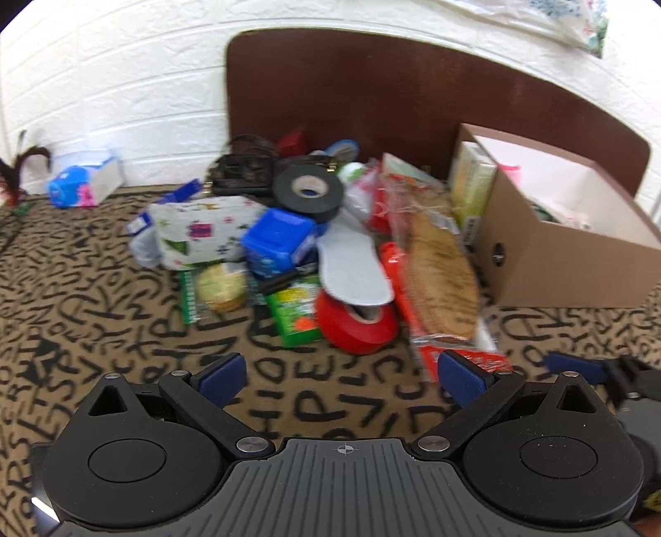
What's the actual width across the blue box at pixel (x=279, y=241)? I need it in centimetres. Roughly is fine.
~7 centimetres

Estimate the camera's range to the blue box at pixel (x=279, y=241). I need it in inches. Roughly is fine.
~11 inches

